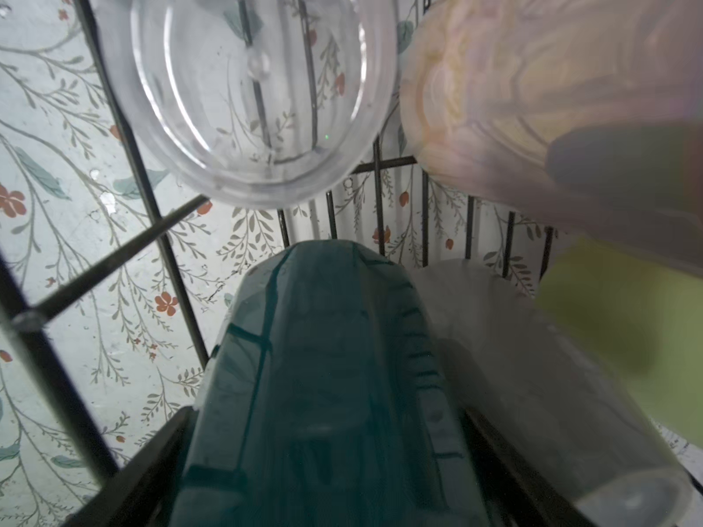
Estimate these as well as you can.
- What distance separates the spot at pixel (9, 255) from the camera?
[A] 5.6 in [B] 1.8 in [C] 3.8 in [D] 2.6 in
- [A]
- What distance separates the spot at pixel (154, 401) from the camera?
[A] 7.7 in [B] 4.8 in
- [A]
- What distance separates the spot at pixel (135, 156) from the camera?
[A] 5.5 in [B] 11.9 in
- [A]
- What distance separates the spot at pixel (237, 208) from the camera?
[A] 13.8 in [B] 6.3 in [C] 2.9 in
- [B]
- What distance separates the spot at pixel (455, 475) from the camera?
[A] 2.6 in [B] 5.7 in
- [A]
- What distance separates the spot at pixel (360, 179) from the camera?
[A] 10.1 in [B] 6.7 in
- [B]
